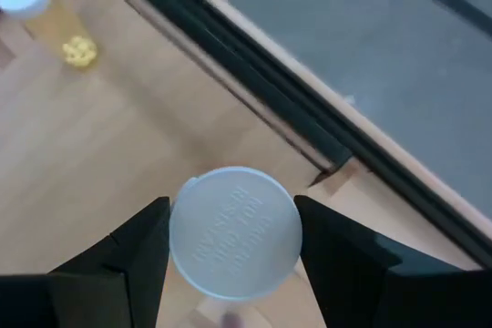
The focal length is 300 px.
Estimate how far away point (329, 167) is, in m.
0.155
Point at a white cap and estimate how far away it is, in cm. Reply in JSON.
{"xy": [236, 226], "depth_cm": 10.1}
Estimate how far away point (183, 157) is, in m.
0.178
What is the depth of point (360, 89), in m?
0.345
